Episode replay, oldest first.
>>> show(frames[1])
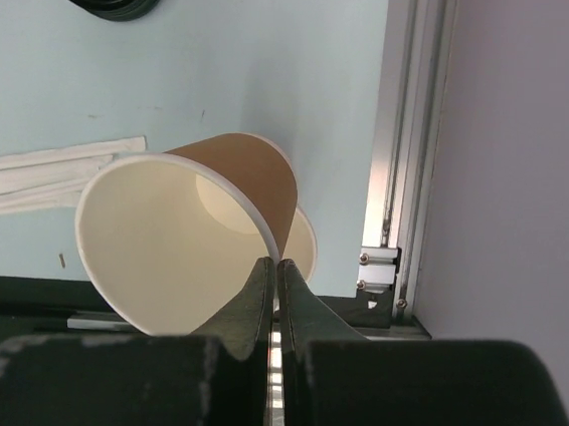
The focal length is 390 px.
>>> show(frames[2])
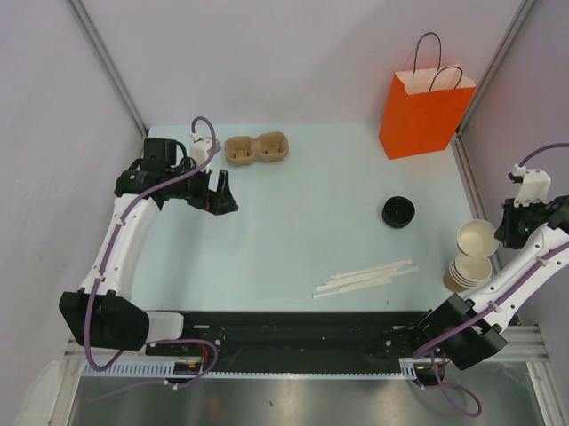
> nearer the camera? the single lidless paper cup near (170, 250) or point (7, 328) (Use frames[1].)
The single lidless paper cup near (170, 250).
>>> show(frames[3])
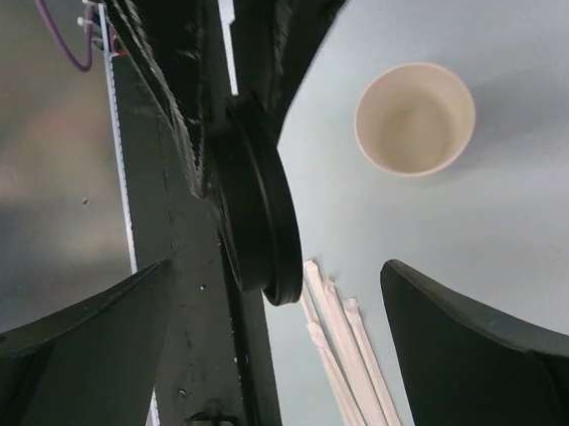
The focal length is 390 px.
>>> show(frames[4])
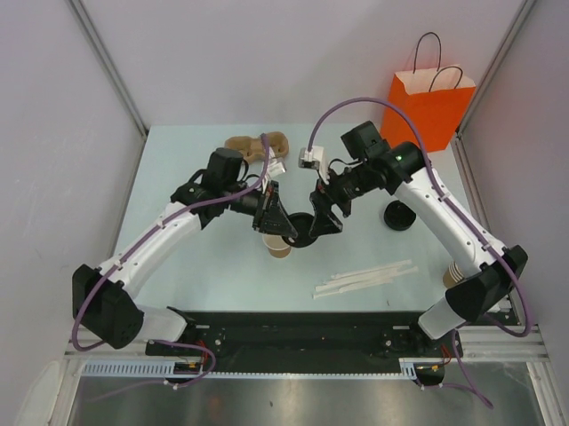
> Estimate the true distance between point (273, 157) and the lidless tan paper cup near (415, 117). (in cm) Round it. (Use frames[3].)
29 cm.
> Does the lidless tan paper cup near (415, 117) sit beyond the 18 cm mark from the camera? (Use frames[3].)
Yep.
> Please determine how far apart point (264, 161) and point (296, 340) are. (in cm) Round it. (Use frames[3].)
33 cm.
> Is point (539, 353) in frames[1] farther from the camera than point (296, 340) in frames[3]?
Nope.
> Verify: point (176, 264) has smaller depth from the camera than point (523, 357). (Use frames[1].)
Nope.
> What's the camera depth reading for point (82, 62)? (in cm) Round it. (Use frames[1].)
36 cm.
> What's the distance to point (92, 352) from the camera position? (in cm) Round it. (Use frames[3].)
9 cm.
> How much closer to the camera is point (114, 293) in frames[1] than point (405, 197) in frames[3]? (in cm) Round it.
22 cm.
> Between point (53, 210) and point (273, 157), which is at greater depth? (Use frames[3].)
Point (53, 210).
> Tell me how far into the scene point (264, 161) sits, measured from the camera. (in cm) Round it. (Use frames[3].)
13 cm.
